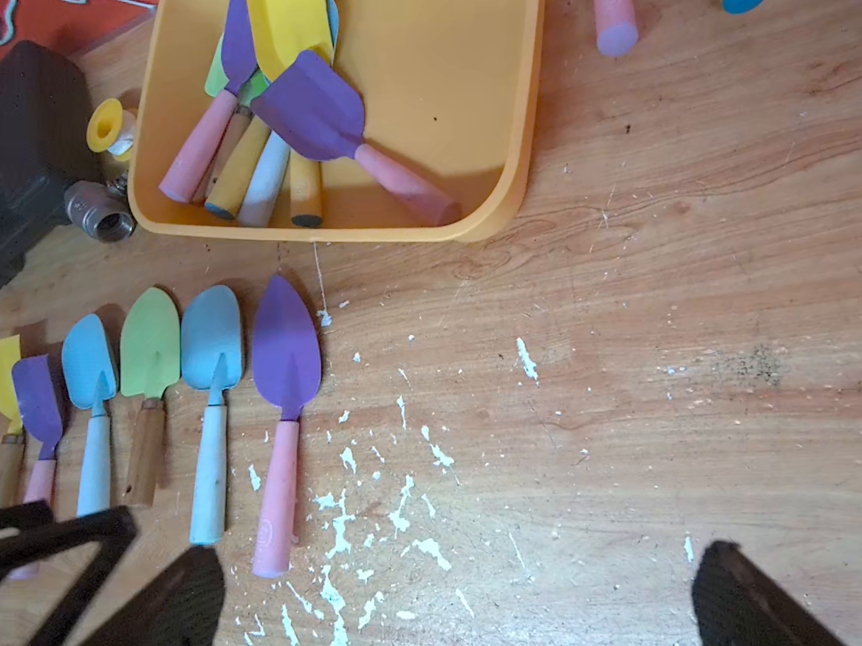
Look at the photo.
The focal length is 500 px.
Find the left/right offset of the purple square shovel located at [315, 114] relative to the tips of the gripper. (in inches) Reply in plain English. The off-center distance of the purple square shovel located at [315, 114] from the gripper centerline is 4.8 inches to the left.
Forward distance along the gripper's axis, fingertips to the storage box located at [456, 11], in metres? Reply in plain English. The along-axis distance from the fingertips to the storage box located at [456, 11] works out to 0.385 metres.
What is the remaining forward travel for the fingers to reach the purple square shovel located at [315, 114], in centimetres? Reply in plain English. The remaining forward travel before the fingers are even with the purple square shovel located at [315, 114] is 36.6 centimetres.
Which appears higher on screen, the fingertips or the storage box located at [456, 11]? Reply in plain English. In the picture, the storage box located at [456, 11] appears higher than the fingertips.
